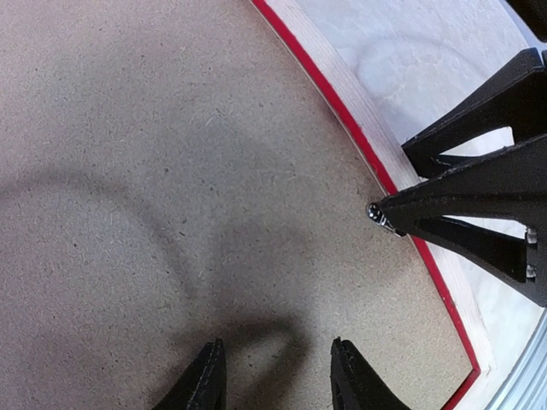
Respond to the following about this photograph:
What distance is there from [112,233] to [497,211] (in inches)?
4.65

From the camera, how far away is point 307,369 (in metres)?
0.107

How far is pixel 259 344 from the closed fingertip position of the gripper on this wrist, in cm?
1.1

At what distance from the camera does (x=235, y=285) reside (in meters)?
0.104

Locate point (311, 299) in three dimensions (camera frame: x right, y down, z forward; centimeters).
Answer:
(1.4, 3.6, 11.2)

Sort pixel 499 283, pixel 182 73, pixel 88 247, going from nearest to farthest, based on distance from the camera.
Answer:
1. pixel 88 247
2. pixel 182 73
3. pixel 499 283

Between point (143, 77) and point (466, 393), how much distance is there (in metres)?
0.235

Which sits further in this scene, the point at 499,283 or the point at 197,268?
the point at 499,283

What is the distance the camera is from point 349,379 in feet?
0.226

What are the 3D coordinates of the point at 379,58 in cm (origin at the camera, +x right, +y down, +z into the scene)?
(6.1, -8.6, 15.5)

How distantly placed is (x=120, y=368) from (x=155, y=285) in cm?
3.4

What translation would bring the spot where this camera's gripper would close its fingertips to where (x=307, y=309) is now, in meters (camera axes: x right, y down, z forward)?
(0.011, -0.011, 0.017)

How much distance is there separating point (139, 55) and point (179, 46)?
17mm

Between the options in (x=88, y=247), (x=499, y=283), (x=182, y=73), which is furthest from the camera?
(x=499, y=283)

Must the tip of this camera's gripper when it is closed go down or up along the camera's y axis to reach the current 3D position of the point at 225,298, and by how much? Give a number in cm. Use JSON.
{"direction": "up", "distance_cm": 1.8}

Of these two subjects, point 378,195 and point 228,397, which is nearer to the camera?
point 228,397

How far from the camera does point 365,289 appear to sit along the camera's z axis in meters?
0.120

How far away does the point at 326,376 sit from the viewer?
110 millimetres

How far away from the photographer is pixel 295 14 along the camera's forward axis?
0.394 feet

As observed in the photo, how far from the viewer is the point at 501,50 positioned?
22.0cm

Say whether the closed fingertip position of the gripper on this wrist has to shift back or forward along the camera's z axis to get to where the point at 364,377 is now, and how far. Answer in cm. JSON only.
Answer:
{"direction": "back", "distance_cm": 2.8}

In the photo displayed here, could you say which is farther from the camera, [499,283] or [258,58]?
[499,283]

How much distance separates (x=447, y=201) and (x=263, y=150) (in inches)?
2.71

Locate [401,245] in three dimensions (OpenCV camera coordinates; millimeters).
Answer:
(58, 18, 129)

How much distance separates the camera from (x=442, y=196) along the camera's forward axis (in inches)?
3.25

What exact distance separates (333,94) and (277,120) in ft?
0.090

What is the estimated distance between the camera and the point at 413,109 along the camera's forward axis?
6.14 inches
